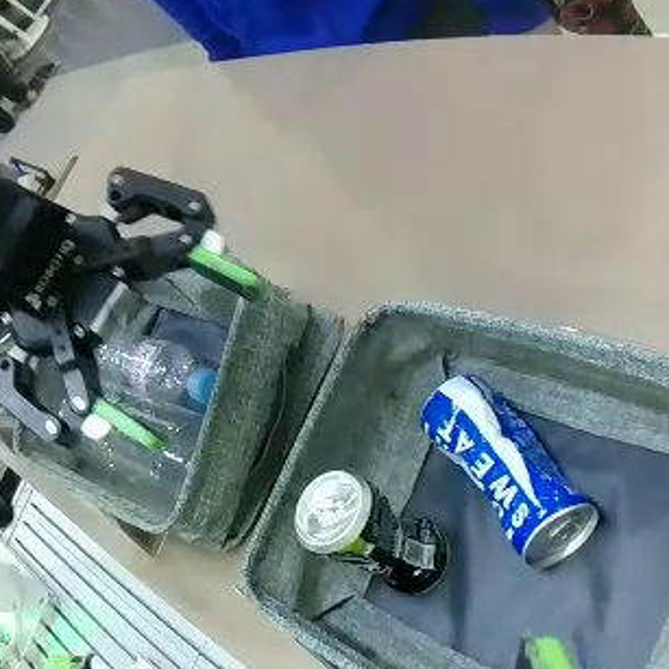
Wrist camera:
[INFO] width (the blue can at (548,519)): 46 mm.
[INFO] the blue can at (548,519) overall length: 132 mm.
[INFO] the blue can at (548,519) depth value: 427 mm.
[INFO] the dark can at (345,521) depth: 438 mm.
